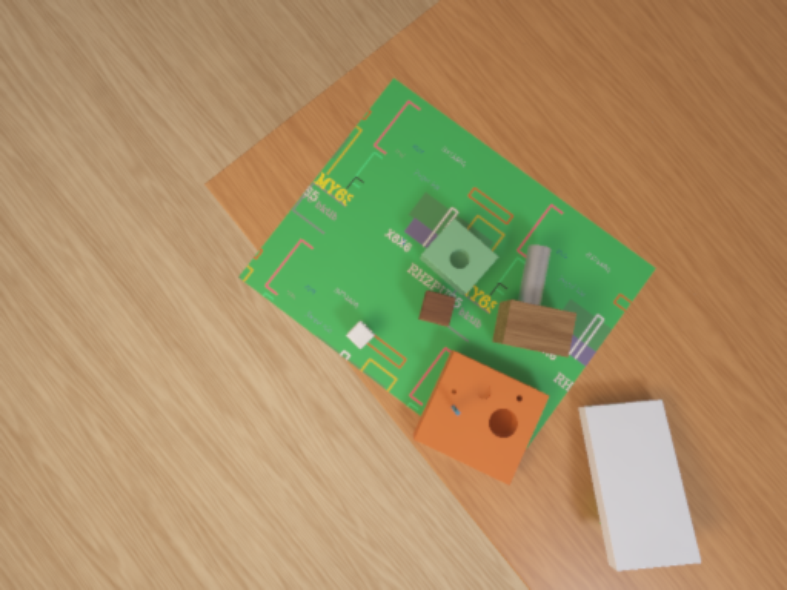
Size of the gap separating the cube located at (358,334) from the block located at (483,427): 9.1cm
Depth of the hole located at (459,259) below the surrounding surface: 1.4cm
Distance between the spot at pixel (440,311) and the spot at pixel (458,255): 7.0cm
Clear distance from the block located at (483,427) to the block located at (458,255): 6.7cm
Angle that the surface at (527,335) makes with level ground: 0°
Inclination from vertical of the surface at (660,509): 79°
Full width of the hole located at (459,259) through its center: 2.3cm
